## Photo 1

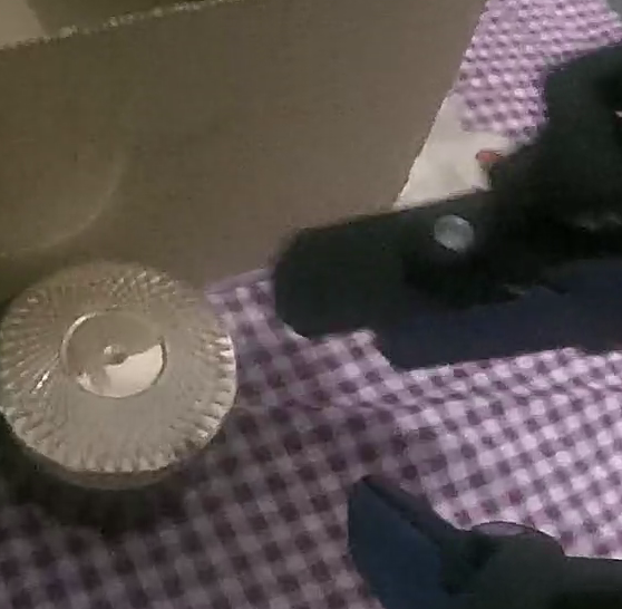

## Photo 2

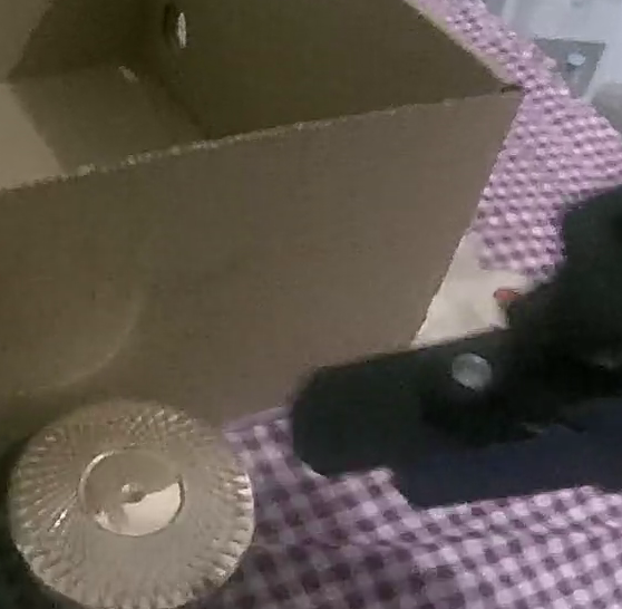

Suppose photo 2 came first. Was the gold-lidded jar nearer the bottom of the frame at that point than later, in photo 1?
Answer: Yes.
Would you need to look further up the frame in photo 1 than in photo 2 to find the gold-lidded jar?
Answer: Yes.
